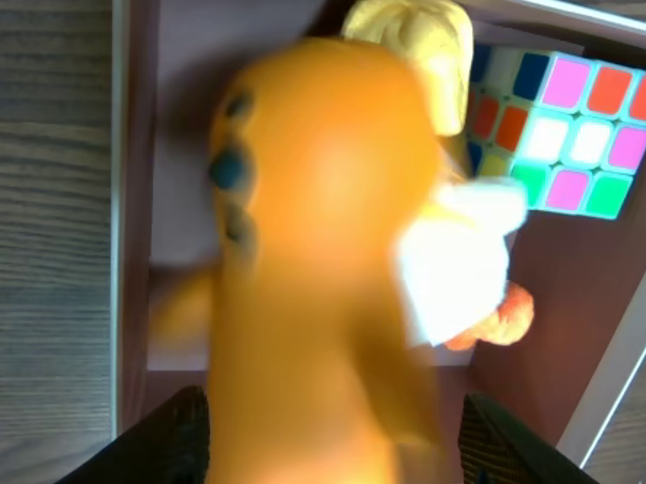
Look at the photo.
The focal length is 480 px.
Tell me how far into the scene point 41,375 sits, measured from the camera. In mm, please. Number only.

232

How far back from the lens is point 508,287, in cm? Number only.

22.5

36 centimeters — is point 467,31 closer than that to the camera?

yes

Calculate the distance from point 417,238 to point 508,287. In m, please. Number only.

0.084

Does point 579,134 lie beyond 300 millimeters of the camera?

no

